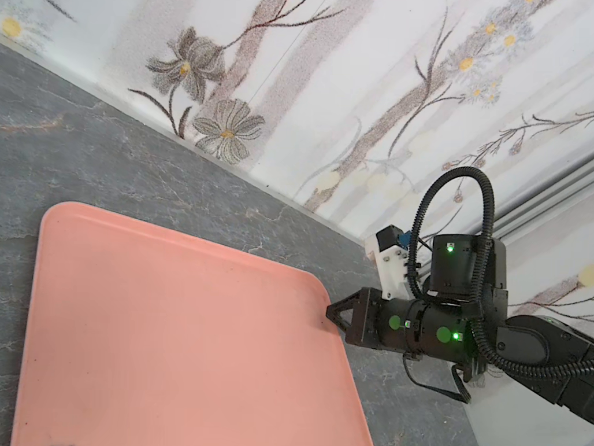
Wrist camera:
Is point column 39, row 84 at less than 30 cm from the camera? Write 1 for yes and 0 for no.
0
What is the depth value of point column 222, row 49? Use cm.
It's roughly 52.0 cm from the lens.
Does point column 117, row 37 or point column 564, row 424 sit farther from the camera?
Point column 564, row 424, I'd say.
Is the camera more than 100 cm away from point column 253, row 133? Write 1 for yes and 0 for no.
0
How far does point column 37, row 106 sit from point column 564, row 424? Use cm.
Just about 90.3 cm.
